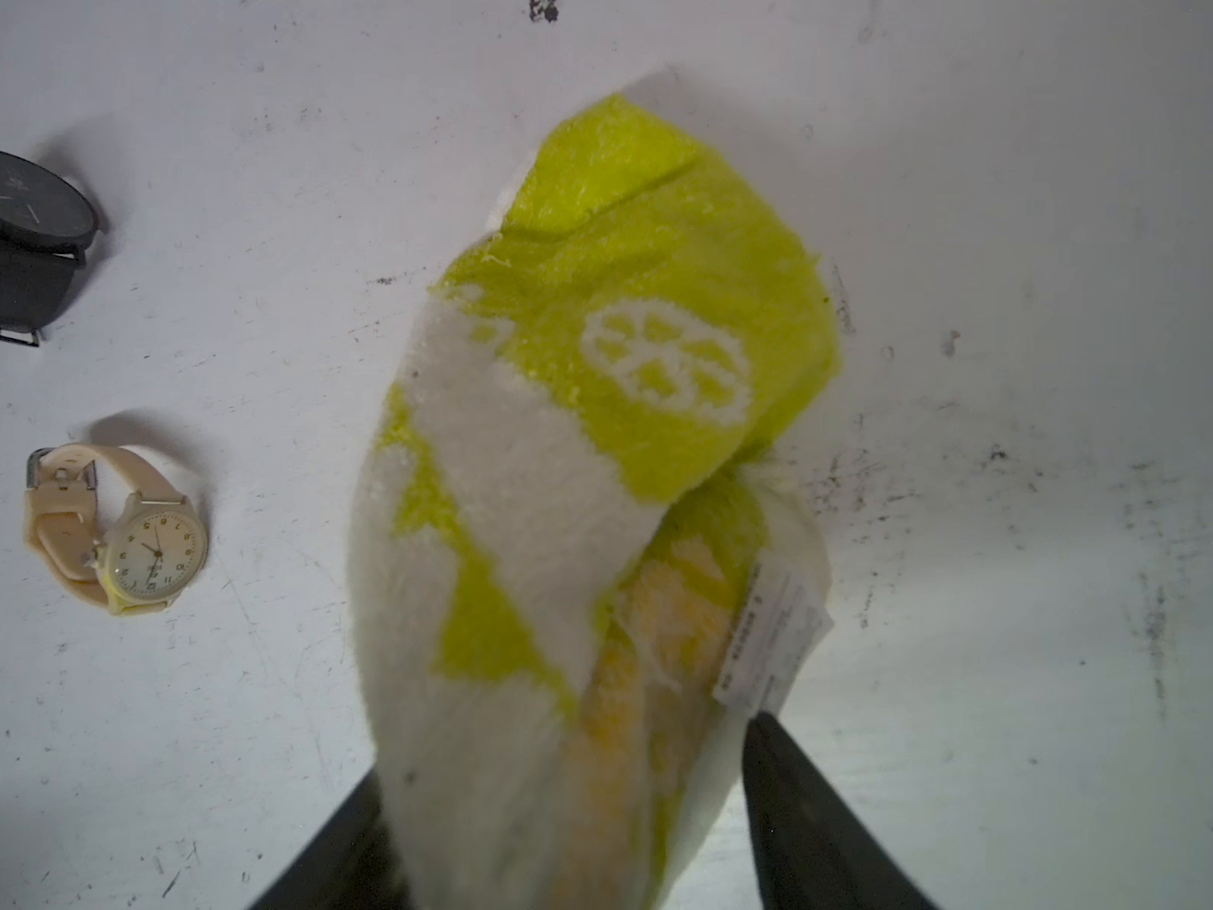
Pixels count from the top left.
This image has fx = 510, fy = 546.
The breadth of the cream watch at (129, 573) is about 5 cm.
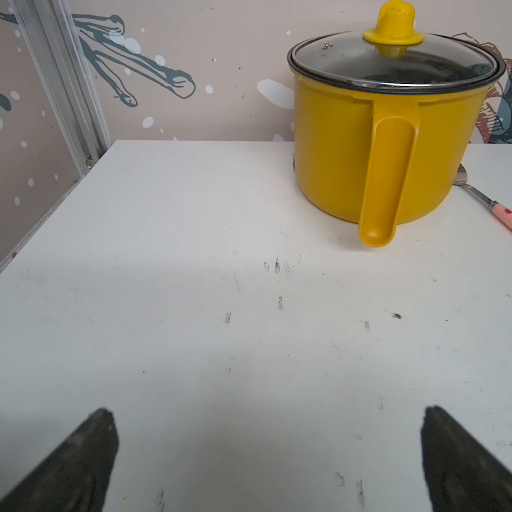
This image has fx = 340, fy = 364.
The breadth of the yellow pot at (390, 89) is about 16 cm.
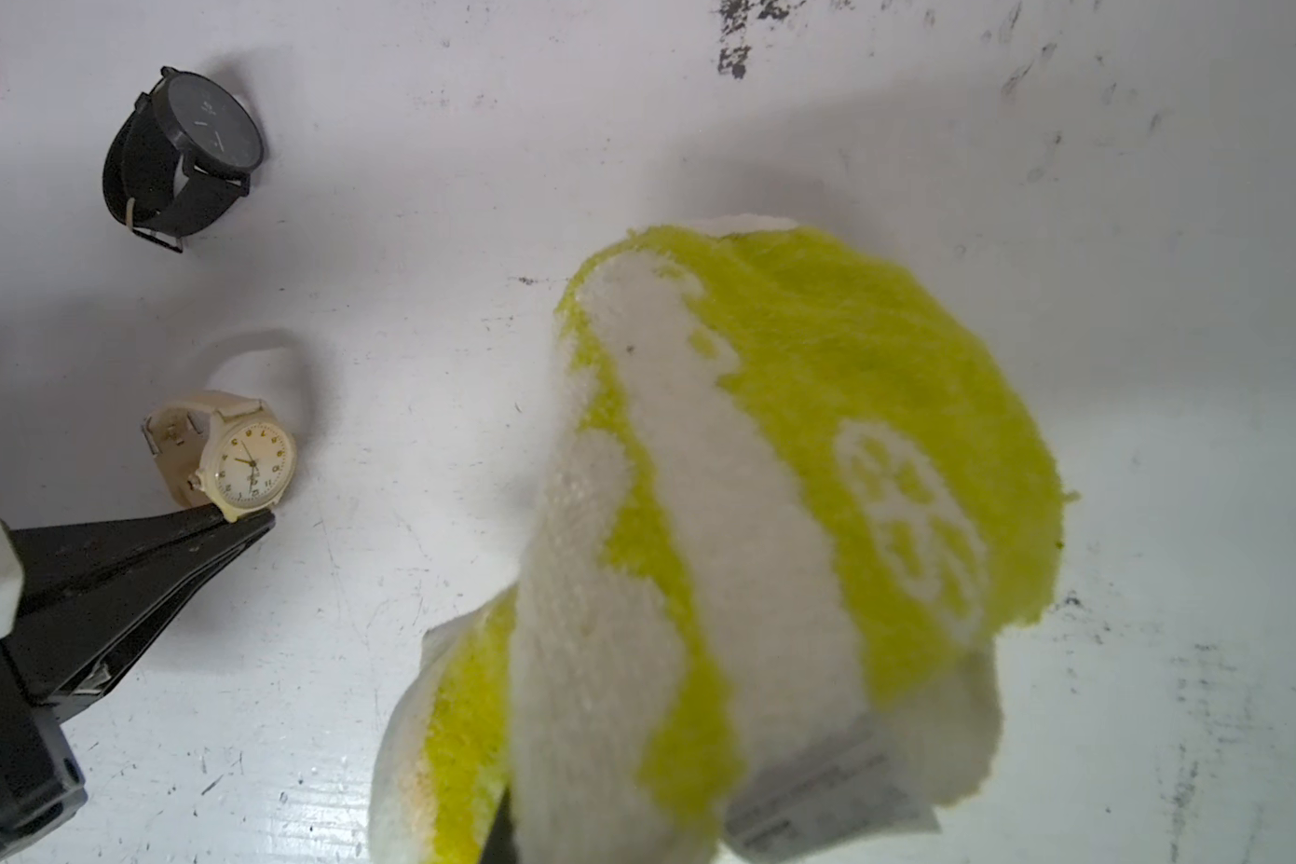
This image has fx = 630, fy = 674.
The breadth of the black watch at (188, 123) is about 6 cm.
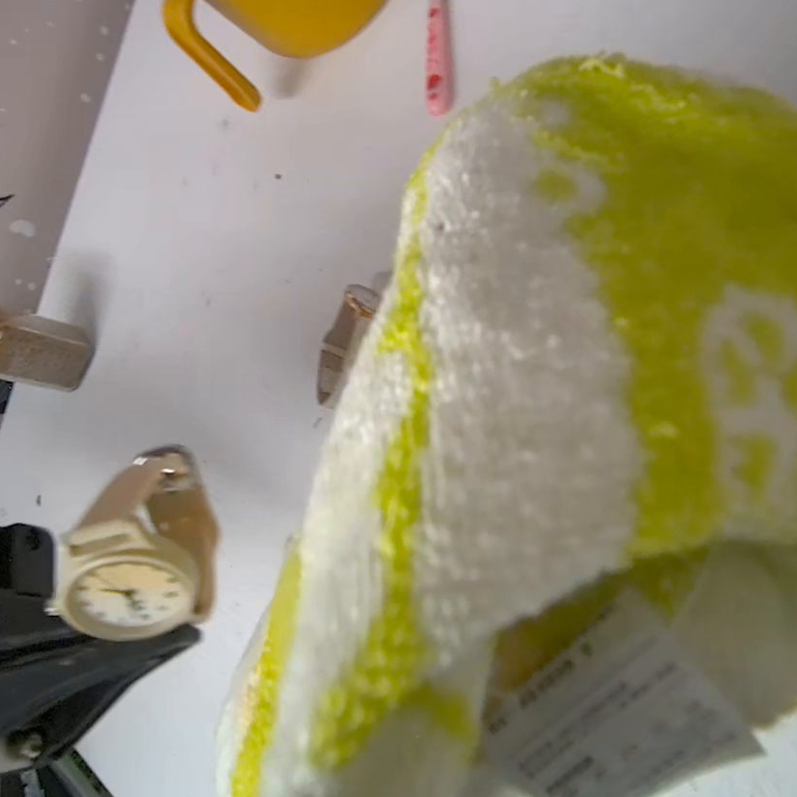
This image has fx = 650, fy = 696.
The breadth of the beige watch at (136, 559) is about 4 cm.
